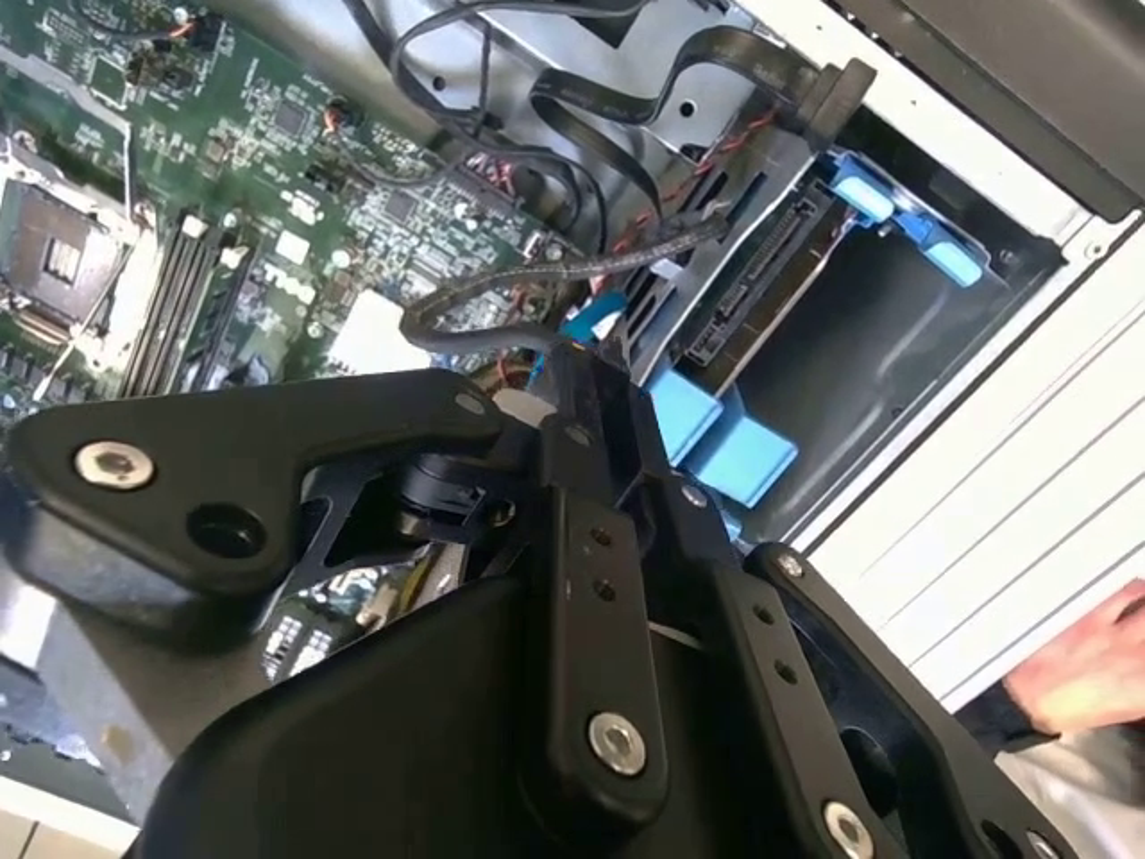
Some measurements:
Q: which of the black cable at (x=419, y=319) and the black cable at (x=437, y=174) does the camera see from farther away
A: the black cable at (x=437, y=174)
